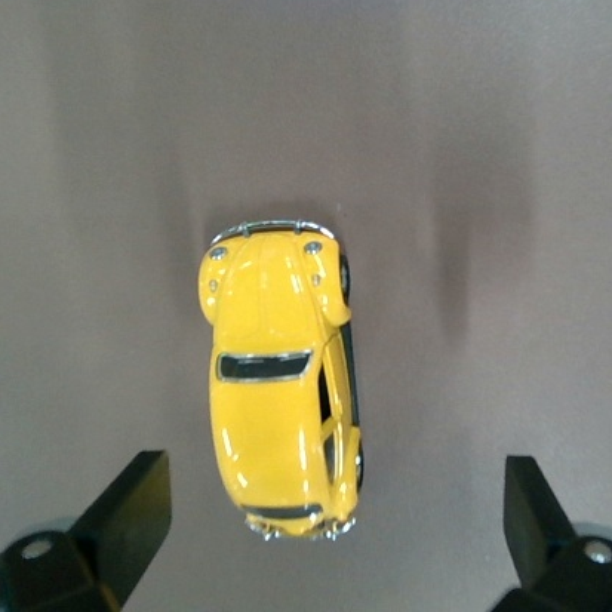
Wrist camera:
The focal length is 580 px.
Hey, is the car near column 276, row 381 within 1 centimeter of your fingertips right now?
no

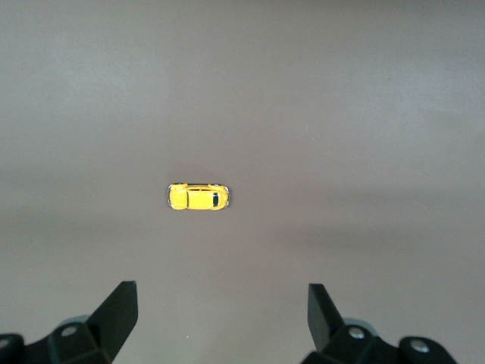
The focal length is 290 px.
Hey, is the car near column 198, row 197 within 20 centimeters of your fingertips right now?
no

